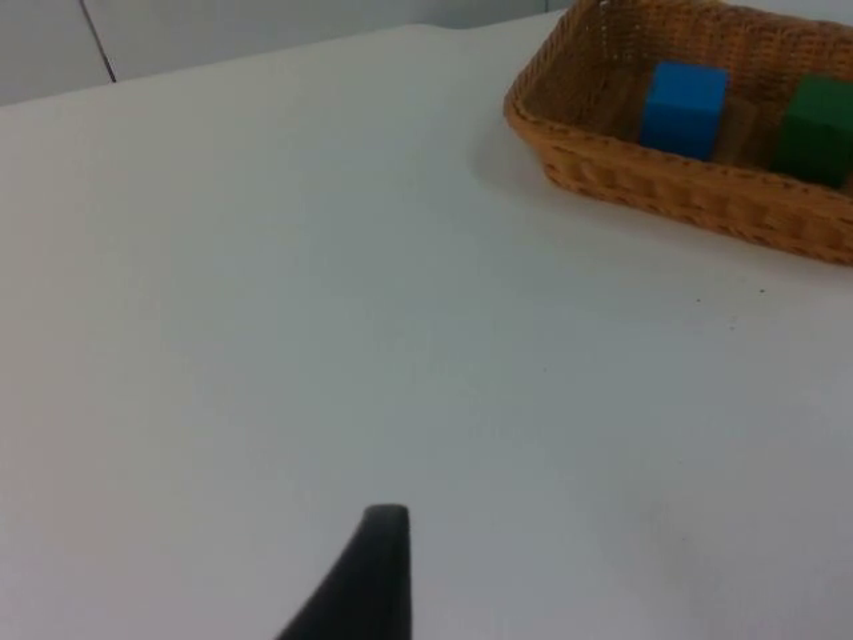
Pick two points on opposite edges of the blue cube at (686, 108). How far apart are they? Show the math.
Actual span: about 4.9 cm
Endpoints: (646, 100), (720, 116)
Apparent span = sqrt((720 - 646)^2 + (116 - 100)^2) = 76 px
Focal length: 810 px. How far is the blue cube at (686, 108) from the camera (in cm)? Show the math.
Depth = focal length * actual span / apparent span = 810 * 4.9 / 76 = 52.2 cm
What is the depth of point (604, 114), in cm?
62.6
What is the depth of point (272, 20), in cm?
70.3
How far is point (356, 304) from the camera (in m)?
0.528
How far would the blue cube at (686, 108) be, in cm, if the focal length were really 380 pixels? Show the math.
Depth = focal length * actual span / apparent span = 380 * 4.9 / 76 = 24.5 cm
